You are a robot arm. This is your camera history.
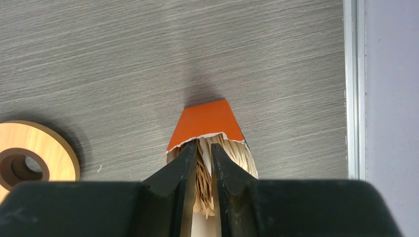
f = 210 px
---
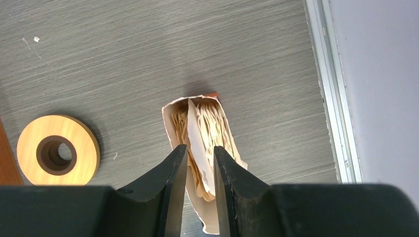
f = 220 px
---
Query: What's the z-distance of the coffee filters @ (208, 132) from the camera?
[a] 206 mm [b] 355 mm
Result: a
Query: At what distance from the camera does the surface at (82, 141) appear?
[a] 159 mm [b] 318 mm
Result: b
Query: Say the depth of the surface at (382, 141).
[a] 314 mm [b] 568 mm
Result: a
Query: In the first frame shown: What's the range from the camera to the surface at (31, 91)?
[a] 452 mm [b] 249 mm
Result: b
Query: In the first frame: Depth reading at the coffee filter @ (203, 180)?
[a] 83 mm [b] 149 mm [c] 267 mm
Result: b
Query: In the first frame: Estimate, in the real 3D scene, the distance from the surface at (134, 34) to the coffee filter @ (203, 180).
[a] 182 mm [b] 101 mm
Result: a
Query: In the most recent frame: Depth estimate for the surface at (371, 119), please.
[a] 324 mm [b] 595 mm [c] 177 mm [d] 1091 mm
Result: a
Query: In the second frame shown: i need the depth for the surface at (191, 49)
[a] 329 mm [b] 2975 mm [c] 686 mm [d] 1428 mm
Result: a
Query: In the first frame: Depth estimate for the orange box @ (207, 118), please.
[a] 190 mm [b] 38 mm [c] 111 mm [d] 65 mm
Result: a
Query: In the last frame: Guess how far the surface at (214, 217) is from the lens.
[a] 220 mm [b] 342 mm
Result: a
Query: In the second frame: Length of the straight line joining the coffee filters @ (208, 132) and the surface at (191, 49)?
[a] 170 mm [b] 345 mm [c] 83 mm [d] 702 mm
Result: a
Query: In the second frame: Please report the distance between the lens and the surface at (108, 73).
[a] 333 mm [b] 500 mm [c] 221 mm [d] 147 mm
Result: a
